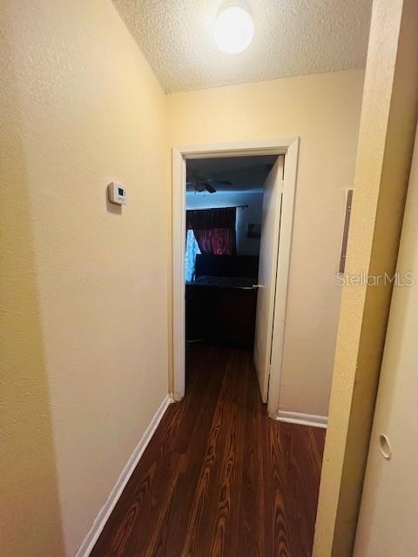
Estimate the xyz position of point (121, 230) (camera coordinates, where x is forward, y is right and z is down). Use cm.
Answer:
(114, -45, -25)

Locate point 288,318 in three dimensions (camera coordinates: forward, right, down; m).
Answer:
(1.64, 0.59, 0.30)

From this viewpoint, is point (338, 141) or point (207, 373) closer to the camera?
point (338, 141)

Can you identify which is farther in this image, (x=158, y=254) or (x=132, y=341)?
(x=158, y=254)

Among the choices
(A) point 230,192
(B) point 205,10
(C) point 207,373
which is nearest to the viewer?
(B) point 205,10

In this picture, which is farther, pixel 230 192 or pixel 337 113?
pixel 230 192

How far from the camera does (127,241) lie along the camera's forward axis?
47.3 inches

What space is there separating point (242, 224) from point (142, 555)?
424 cm

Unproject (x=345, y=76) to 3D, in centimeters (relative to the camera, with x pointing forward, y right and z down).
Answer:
(135, 84, -124)

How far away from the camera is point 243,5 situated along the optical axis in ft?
3.10

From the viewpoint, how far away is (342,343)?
695 millimetres

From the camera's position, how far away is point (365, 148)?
0.61 m

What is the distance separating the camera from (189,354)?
8.96 feet

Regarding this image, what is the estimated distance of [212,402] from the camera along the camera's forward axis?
1.91m

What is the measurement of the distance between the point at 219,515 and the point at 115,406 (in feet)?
2.48

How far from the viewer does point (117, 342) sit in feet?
3.77

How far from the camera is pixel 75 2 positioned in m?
0.80

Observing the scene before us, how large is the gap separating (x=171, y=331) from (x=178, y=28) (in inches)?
72.7

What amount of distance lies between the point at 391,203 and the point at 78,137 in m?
1.05

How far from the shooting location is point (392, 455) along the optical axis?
55 cm

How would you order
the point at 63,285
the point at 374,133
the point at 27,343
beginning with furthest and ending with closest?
the point at 63,285 → the point at 27,343 → the point at 374,133

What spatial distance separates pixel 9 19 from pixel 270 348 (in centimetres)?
197

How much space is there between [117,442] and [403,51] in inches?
72.4
